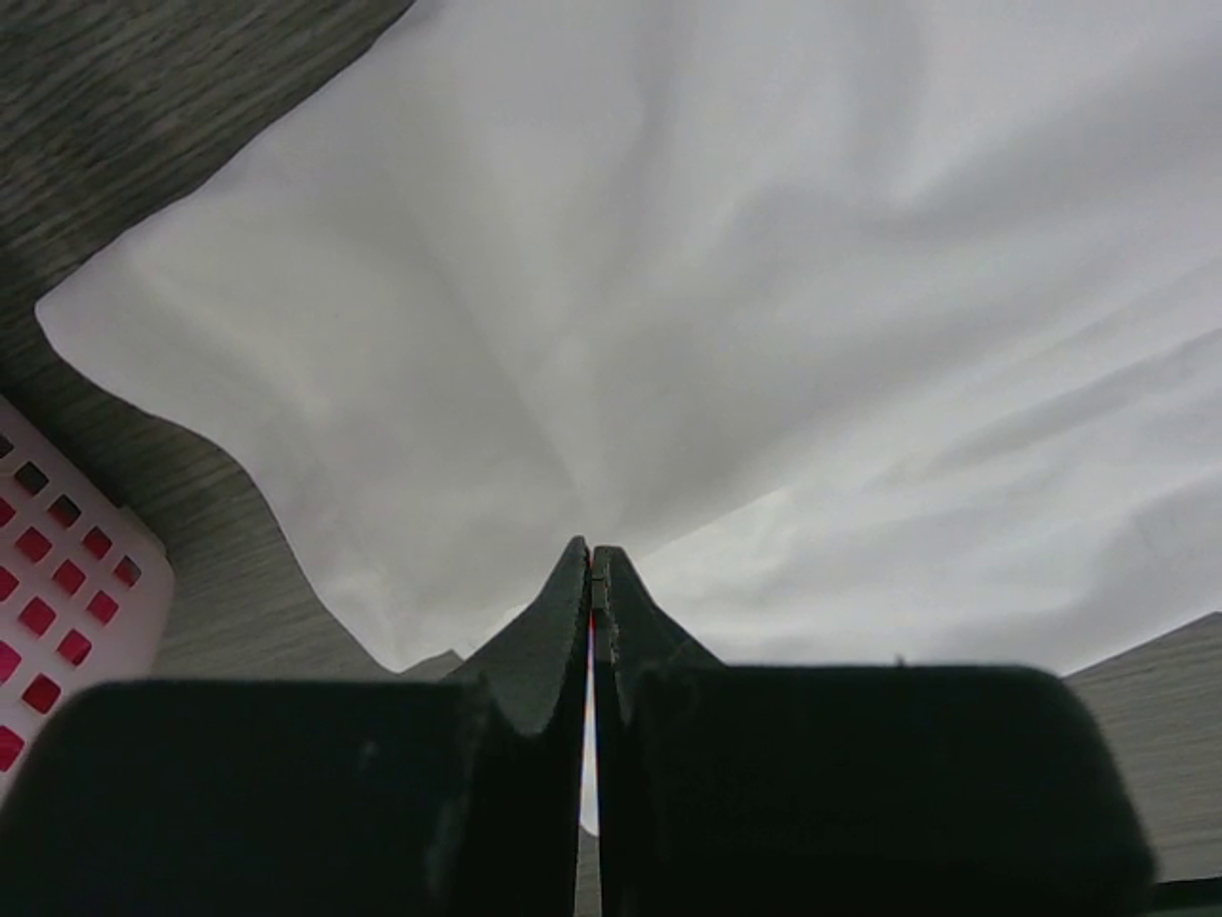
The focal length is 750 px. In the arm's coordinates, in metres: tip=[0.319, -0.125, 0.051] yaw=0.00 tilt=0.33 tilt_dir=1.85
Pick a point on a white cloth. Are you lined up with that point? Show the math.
White cloth: pixel (816, 304)
Where the gripper would land: (611, 455)
Error right in the picture ≈ 0.042 m
Error up in the picture ≈ 0.040 m
Picture right, in the arm's axes = (cos(yaw), sin(yaw)) = (cos(0.00), sin(0.00)) = (1.000, 0.000)
Picture up, in the arm's axes = (-sin(yaw), cos(yaw)) = (0.000, 1.000)
Move = error right × picture right + error up × picture up = 0.042 × (1.000, 0.000) + 0.040 × (0.000, 1.000) = (0.042, 0.040) m
Target = tip + move = (0.319, -0.125) + (0.042, 0.040) = (0.361, -0.085) m
Distance to move = √(0.042² + 0.040²) = 0.058 m
Lined up (within 0.02 m)? 0.058 ≥ 0.02, so no
